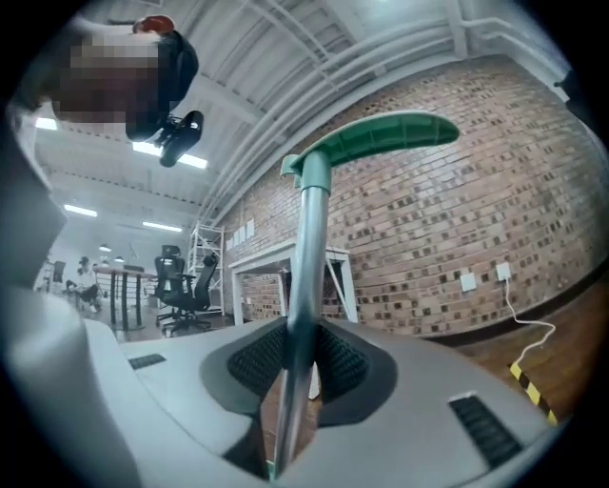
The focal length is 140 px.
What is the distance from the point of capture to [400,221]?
2.755 ft

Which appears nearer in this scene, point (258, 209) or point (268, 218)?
point (268, 218)

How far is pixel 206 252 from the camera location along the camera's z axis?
2.848 m

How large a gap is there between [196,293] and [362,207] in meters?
2.046

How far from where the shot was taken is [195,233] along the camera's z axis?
2.479 metres

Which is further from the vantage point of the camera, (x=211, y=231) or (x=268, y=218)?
(x=211, y=231)

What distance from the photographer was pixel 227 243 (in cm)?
267.2

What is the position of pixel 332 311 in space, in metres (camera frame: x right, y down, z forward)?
(0.231, 0.542, 1.061)

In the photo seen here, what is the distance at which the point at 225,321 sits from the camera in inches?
75.68

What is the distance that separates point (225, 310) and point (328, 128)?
131.04 inches

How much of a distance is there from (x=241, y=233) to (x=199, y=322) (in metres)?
1.482

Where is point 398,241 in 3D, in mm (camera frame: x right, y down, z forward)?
(618, -8, 836)

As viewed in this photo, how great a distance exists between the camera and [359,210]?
3.432 ft

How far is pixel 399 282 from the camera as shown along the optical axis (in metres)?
0.793

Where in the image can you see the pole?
(307, 249)

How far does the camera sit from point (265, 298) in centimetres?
162.7

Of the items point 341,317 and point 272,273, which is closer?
point 341,317

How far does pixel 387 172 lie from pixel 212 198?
11.013 feet
